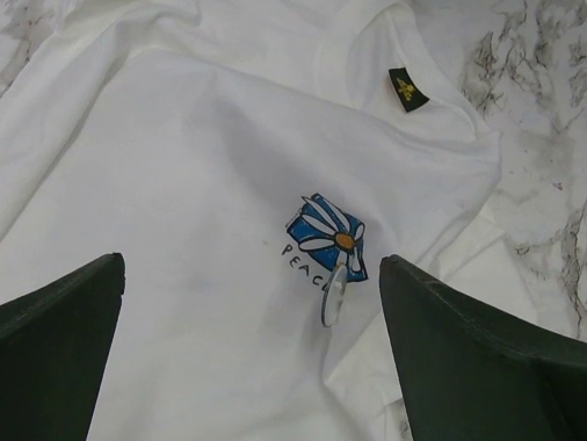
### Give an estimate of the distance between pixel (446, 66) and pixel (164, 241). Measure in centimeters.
29.0 cm

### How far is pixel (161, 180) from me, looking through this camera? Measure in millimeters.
350 mm

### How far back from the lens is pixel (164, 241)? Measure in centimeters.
34.2 cm

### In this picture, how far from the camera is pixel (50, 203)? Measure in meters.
0.336 m

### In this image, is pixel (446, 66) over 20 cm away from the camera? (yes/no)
Yes

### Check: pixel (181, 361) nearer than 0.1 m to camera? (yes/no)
No

